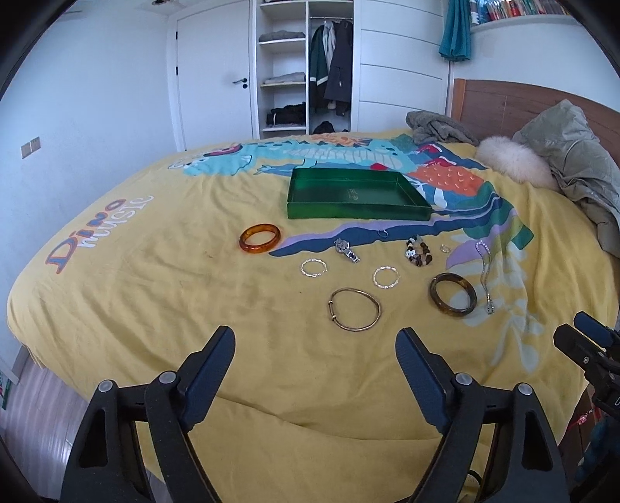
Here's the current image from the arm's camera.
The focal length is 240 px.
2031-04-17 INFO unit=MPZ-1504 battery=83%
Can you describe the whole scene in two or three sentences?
This is a bedroom with a large bed covered by a yellow spread printed with colourful dinosaur artwork. Bangles, bracelets and a watch-like item are spread out in front of an empty green tray. Behind the bed are a white door and an open wardrobe with clothes, and there are grey pillows or cloths by the wooden headboard.
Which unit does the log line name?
The log line names unit MPZ-1504.
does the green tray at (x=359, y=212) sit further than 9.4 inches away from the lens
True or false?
True
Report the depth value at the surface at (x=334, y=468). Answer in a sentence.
The distance from the camera to the surface at (x=334, y=468) is 5.9 inches.
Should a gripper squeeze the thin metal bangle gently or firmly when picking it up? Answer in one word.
Gently
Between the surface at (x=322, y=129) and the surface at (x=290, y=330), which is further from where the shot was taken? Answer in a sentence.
Of the pair the surface at (x=290, y=330) and the surface at (x=322, y=129), the one farther out is the surface at (x=322, y=129).
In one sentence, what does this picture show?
Several bracelets and other small pieces of jewellery lie on a yellow bedspread near a green tray, with two dark gripper arms in the foreground.
